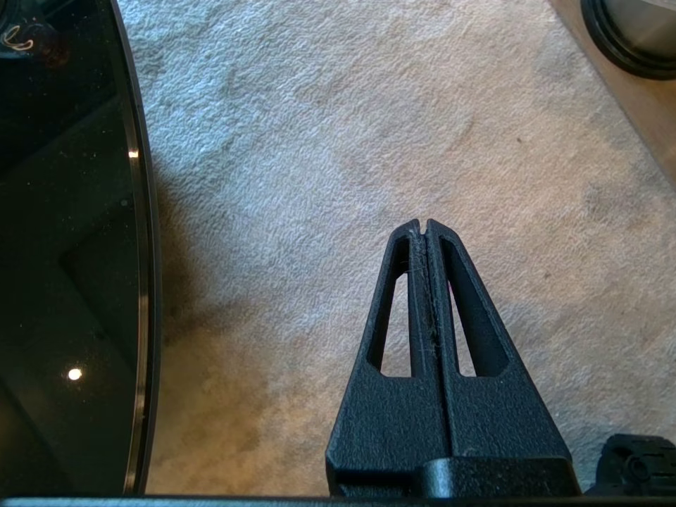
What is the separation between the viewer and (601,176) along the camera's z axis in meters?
0.607

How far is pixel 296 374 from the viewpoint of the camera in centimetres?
63.5

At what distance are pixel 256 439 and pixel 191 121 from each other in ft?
1.467

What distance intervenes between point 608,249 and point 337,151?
39.9 centimetres

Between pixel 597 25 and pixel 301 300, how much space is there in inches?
21.90

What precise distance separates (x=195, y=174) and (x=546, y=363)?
550 millimetres

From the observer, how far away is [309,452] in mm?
631

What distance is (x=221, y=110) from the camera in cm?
65.5

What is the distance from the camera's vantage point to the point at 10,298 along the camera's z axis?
212mm

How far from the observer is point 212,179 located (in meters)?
0.653

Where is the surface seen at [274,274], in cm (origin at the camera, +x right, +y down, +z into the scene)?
(-8.6, 2.9, 64.1)

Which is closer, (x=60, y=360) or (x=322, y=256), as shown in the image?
(x=60, y=360)

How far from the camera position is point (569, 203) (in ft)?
2.000

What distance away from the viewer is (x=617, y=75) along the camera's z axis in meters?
0.610

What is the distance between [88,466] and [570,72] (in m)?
0.686

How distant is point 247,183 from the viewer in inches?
25.53

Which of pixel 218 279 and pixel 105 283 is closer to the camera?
pixel 105 283

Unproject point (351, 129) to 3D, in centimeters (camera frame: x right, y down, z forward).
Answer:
(1.8, -17.0, 63.7)

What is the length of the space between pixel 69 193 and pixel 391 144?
1.574ft

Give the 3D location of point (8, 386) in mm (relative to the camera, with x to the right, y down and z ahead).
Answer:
(-142, 58, 212)

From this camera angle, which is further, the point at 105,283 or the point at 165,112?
the point at 165,112
